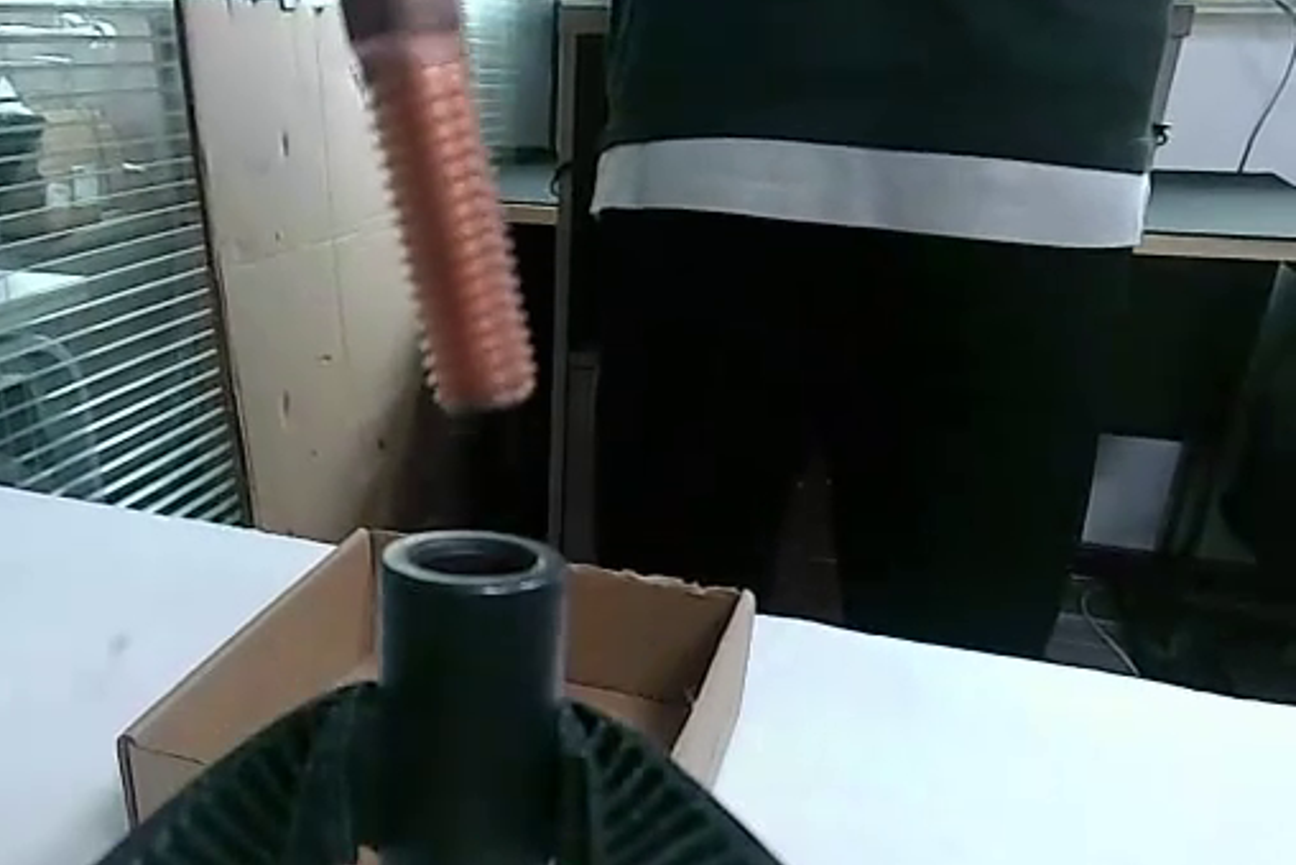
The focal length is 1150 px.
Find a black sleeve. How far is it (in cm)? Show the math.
Pixel: (470, 682)
Endpoints: (385, 721), (556, 728)
Size in the image = √((556 - 385)² + (728 - 721)²) = 171 px
True size ≈ 2.0 cm
Distance from the camera = focal length × true size / size in the image = 1150 × 2.0 / 171 = 13.5 cm
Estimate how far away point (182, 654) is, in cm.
46.9
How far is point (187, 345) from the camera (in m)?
1.17
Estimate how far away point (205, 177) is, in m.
1.13
